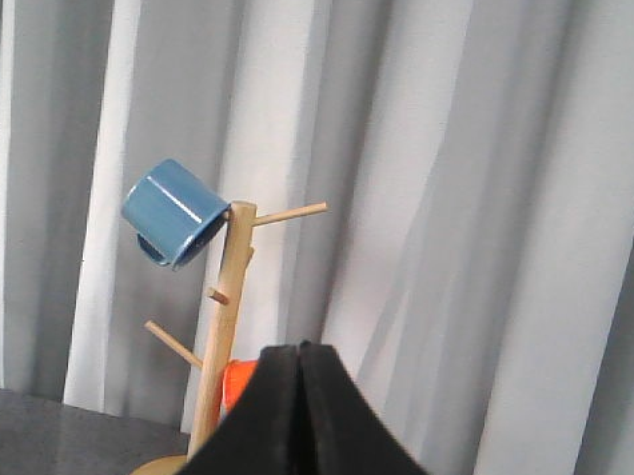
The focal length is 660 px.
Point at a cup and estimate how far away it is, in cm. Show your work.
Location: (174, 212)
Edge pixels: (134, 185), (205, 244)
Span in the image = √((205 − 134)² + (244 − 185)²) = 92 px
Actual span ≈ 7.6 cm
Distance from the camera = focal length × actual span / span in the image = 660 × 7.6 / 92 = 54.5 cm
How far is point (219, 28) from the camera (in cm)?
65.1
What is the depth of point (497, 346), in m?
0.666
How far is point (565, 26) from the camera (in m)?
0.591
